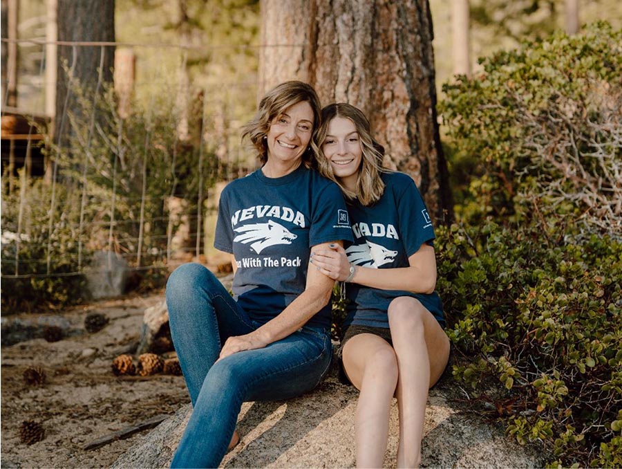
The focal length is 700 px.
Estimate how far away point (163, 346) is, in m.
4.426
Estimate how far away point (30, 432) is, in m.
3.441
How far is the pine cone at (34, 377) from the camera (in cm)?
409.0
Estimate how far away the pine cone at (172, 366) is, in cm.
418.8
